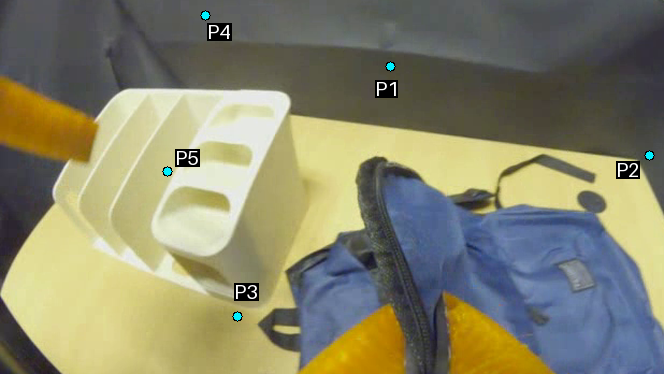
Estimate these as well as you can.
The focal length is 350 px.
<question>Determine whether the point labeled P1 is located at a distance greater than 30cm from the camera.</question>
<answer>Yes</answer>
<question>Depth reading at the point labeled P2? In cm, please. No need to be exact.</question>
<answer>Looks like 46cm.</answer>
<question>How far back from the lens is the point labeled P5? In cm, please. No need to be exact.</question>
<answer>I'd say 46cm.</answer>
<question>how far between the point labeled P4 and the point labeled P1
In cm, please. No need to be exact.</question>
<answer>Close to 44cm.</answer>
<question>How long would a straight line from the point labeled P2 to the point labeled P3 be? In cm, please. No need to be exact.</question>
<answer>76cm or so.</answer>
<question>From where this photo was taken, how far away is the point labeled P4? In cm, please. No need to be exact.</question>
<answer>Estimated at 67cm.</answer>
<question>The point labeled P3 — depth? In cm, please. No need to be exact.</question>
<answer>42cm from the camera.</answer>
